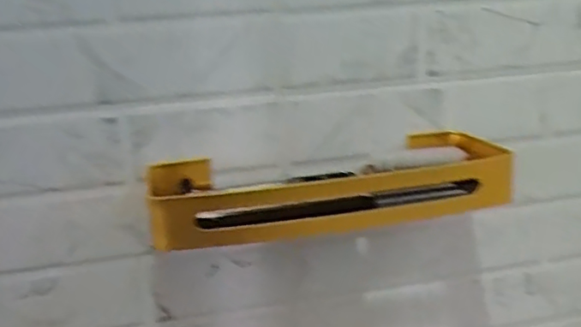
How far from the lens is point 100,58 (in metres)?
0.542

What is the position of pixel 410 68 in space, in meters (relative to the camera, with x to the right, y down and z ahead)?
(0.124, -0.098, 0.615)

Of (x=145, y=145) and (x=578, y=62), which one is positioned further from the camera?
(x=578, y=62)

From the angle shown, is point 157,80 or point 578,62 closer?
point 157,80

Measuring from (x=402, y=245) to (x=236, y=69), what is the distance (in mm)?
261

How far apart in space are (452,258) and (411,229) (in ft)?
0.210

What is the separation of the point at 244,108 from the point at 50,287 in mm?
261

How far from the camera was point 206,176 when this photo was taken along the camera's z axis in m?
0.584

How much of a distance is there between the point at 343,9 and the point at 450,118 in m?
0.164

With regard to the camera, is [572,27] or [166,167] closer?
[166,167]

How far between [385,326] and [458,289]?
3.71 inches

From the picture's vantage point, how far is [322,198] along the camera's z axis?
525mm

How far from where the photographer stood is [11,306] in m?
0.570

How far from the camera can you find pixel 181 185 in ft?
1.899

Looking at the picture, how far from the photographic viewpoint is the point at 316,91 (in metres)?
0.602

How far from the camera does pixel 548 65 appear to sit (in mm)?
633

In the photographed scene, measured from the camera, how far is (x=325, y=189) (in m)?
0.523

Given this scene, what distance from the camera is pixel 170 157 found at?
0.570 meters

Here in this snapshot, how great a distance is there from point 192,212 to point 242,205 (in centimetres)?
4.6

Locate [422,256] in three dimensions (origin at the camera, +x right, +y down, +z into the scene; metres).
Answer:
(0.145, 0.103, 0.654)

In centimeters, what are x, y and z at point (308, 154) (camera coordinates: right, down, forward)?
(1.9, -0.9, 61.3)
